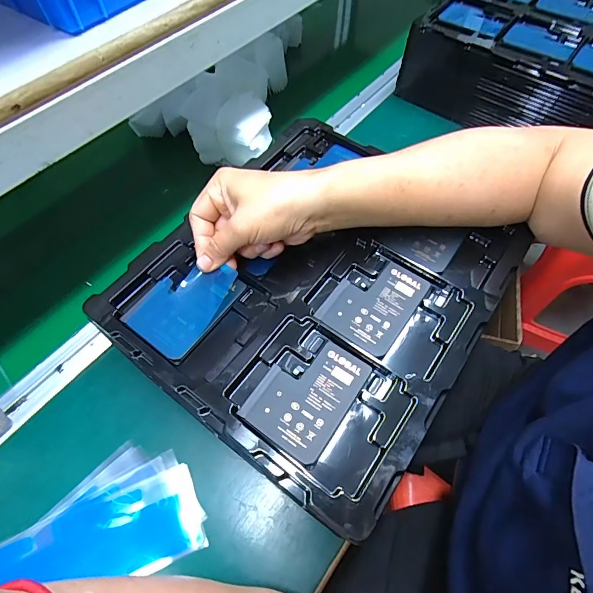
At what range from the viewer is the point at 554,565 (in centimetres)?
21.4

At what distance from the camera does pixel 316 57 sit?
1100 mm

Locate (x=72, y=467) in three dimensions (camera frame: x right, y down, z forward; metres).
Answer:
(-0.208, 0.158, 0.351)

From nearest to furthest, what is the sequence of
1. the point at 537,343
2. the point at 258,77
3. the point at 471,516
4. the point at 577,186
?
the point at 577,186, the point at 471,516, the point at 258,77, the point at 537,343

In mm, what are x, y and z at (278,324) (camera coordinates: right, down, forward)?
(-15, 23, 315)

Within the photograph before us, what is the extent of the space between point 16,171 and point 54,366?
0.213 meters

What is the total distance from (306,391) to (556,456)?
172mm

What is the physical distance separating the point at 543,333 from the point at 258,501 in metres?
1.013

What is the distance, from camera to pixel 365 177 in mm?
296

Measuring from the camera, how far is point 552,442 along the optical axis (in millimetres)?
259

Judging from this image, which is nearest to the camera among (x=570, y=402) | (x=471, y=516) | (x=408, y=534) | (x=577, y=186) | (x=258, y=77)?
(x=570, y=402)

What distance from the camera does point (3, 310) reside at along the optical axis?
479 millimetres

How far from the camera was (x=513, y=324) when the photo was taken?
832 mm

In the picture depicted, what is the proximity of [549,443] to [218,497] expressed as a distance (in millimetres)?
267

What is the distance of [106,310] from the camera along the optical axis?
0.316 meters

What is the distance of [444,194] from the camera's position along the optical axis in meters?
0.311

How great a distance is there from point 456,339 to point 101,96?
1.124ft

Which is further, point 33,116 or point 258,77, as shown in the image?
point 258,77

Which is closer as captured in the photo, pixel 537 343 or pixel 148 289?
pixel 148 289

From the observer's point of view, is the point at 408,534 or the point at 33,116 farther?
the point at 408,534

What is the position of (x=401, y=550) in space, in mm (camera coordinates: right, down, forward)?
(126, 304, 454)

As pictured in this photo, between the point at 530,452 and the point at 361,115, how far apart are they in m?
0.536

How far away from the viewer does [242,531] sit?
324 mm
